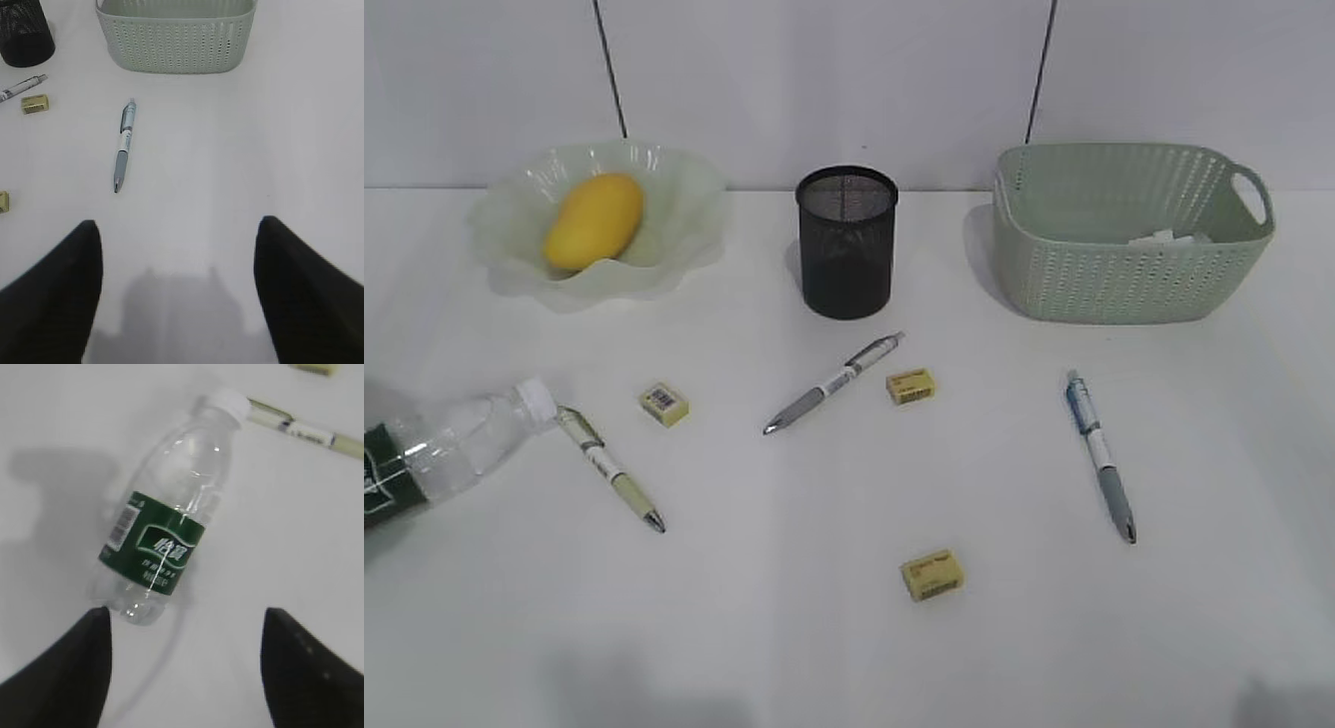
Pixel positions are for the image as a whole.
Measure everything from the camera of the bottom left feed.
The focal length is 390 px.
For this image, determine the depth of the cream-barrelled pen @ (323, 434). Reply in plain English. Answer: The camera is 296 millimetres from the cream-barrelled pen @ (323, 434).
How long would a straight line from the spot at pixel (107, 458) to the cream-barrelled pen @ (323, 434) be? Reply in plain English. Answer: It's about 171 millimetres.
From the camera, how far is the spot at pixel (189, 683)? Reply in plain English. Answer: I'd say 301 millimetres.
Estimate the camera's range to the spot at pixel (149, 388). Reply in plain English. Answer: It's about 320 millimetres away.
